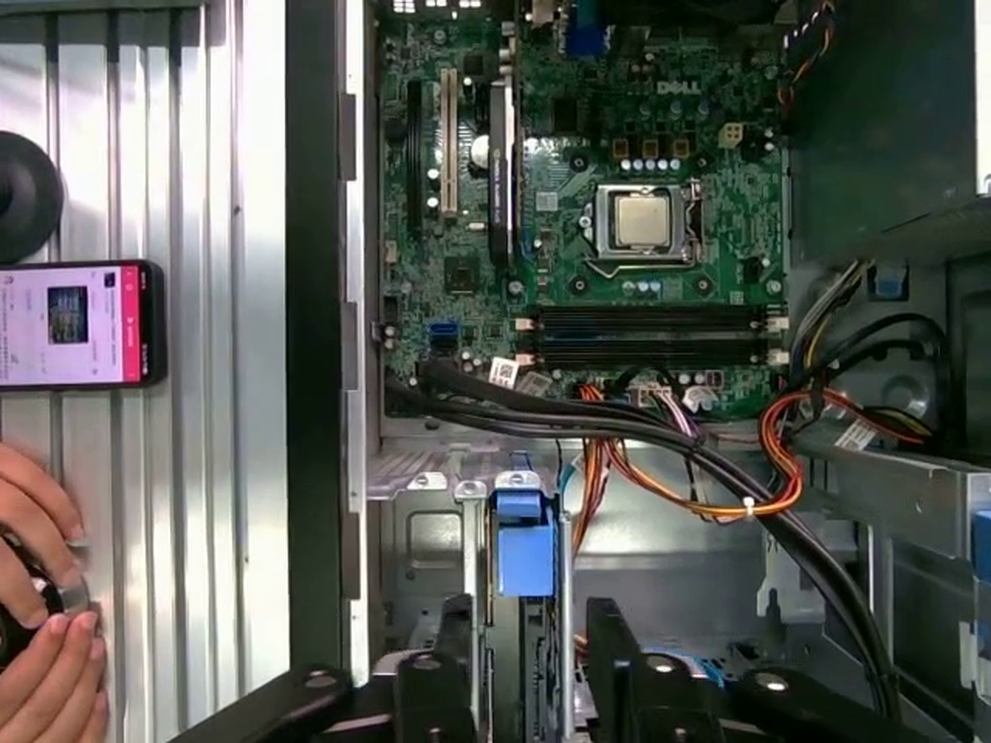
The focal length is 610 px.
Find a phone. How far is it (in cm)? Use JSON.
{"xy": [78, 322], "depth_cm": 37.7}
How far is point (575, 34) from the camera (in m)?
0.363
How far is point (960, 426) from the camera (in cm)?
36.3
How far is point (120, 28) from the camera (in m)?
0.390
